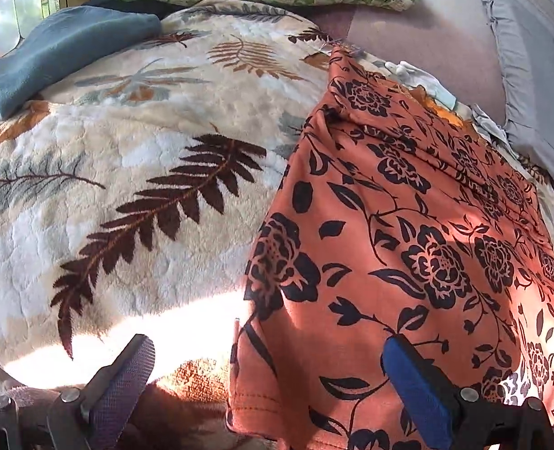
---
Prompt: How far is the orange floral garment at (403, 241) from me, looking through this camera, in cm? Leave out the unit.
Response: 20.3

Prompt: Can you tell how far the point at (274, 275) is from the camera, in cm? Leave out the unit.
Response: 16.2

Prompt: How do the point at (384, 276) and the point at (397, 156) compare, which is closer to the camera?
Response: point at (384, 276)

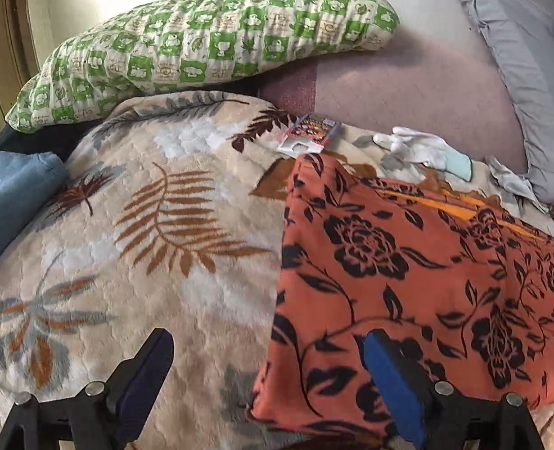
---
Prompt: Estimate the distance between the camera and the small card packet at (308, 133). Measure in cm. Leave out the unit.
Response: 37.5

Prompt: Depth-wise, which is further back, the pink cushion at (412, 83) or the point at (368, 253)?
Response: pink cushion at (412, 83)

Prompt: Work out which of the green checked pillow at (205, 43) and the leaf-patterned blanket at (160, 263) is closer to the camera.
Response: leaf-patterned blanket

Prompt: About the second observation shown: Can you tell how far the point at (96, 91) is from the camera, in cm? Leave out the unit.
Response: 33.1

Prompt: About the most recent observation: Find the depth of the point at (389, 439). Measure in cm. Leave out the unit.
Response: 13.6

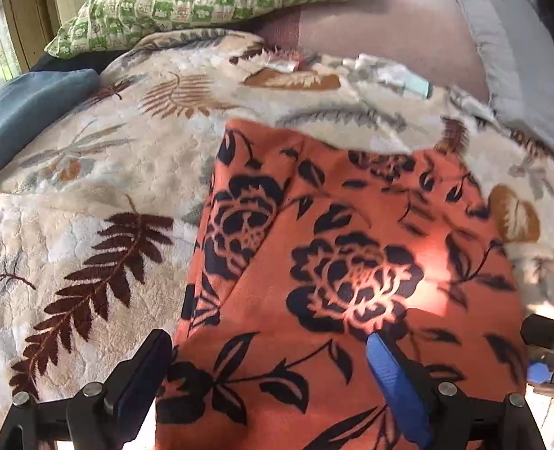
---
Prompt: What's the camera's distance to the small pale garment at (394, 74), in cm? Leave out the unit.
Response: 44.3

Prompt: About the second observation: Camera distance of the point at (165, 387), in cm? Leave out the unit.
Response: 15.2

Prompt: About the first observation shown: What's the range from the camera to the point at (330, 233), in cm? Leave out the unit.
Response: 19.0

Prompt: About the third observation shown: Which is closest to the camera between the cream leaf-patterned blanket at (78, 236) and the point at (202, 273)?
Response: point at (202, 273)

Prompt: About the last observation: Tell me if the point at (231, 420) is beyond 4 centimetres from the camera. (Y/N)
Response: Y

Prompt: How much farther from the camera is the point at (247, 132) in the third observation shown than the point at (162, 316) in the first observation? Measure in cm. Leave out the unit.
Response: 3.8

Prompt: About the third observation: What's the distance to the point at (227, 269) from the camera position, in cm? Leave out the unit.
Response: 13.2

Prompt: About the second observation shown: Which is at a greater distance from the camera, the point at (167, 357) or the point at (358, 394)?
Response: point at (358, 394)

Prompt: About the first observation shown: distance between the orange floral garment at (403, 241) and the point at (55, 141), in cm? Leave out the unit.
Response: 32.6

